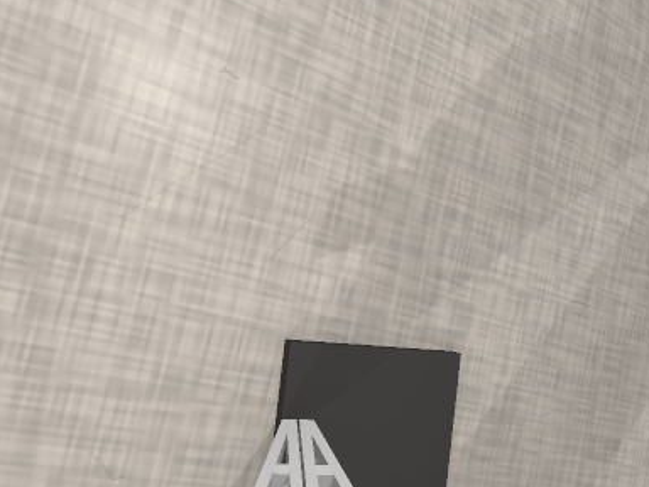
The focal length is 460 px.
Should the gripper go up or down in the onboard camera view so it's aimed squarely at the point at 103,191? Reply in plain English.

To point straight at the point at 103,191, the robot's hand shifts in its camera picture up.

Quick one: lateral offset from the jaws to the tile? Reply in plain English.

To be in line with the tile, the fingertips should slide 2.7 cm to the right.

How distant is the point at 518,32 from the gripper fingertips? Reply in plain English.

Straight-line range from the fingertips to the point at 518,32: 17.4 cm.

